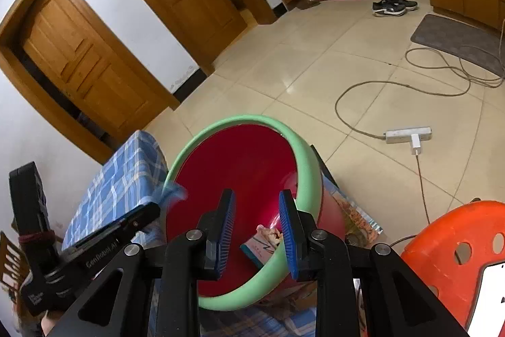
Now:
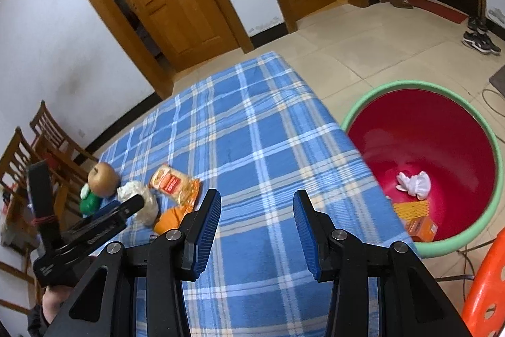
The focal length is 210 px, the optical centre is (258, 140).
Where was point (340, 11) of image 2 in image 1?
[250, 35]
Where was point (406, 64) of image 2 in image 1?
[317, 64]
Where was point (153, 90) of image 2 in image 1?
hidden
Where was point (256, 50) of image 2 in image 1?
[182, 104]
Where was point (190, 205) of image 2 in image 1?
hidden
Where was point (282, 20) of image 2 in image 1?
[197, 66]
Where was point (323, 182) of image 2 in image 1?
hidden
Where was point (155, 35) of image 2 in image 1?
[93, 116]
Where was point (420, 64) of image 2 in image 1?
[331, 58]
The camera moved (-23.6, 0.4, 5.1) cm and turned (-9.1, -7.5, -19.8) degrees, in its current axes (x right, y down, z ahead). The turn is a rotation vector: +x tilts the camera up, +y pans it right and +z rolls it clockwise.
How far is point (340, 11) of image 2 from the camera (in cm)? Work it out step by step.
Match in image 1: (250, 35)
Lens distortion: too large to triangulate
Depth ≈ 173.9 cm
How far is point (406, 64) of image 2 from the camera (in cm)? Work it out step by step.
Match in image 1: (317, 64)
Lens distortion: too large to triangulate
Depth ≈ 98.3 cm
